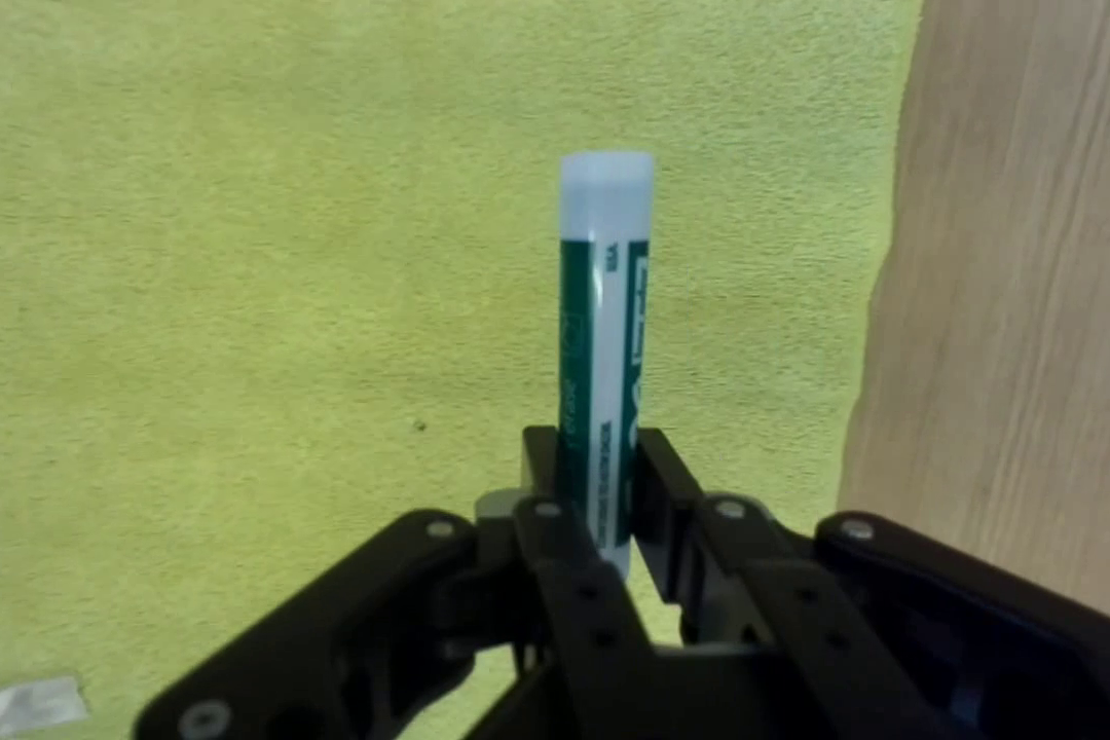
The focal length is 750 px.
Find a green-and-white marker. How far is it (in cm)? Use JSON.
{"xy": [604, 176], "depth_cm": 14.1}
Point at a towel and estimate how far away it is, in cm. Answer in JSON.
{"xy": [238, 181], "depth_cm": 24.2}
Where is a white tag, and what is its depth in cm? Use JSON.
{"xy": [33, 705], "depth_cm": 27.8}
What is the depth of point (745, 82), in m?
0.243
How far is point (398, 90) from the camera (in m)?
0.238
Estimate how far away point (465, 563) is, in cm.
11.9
